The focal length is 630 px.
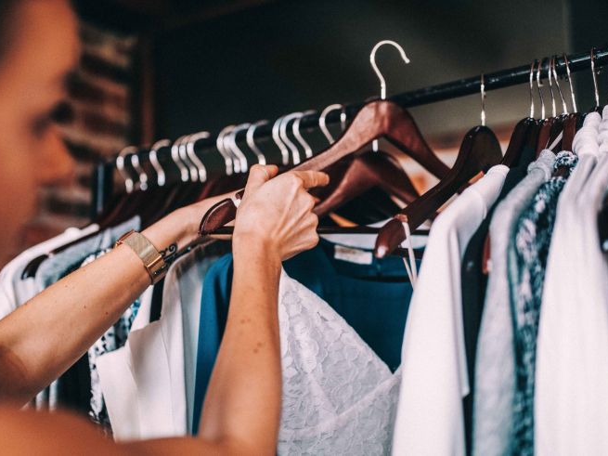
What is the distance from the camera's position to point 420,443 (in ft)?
1.76

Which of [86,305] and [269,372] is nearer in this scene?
[269,372]

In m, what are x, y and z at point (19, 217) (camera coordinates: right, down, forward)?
(-0.67, -0.02, 1.50)

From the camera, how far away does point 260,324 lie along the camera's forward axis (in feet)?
1.90

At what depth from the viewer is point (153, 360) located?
2.73ft

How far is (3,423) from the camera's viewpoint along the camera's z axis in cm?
42

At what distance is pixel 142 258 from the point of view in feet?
2.73

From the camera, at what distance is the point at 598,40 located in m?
1.46

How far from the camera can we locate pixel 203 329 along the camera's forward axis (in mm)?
773

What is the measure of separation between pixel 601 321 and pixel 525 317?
0.07 metres

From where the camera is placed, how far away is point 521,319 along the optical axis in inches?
22.1

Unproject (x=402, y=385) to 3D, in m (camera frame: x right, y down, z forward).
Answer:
(0.09, 0.14, 0.56)

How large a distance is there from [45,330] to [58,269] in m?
0.25

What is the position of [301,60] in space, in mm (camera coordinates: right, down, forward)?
(-7, -451, 1694)

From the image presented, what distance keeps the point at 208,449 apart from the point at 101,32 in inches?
59.6

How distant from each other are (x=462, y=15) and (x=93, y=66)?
97cm

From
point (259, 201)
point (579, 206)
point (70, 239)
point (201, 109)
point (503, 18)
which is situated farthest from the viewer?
point (201, 109)

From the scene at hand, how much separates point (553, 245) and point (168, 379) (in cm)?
53

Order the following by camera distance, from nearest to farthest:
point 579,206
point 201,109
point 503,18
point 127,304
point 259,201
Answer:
1. point 579,206
2. point 259,201
3. point 127,304
4. point 503,18
5. point 201,109

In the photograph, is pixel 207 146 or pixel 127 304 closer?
pixel 127 304

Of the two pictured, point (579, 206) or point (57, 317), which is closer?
point (579, 206)

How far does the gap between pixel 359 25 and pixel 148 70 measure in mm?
627

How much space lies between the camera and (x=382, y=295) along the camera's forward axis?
902 mm
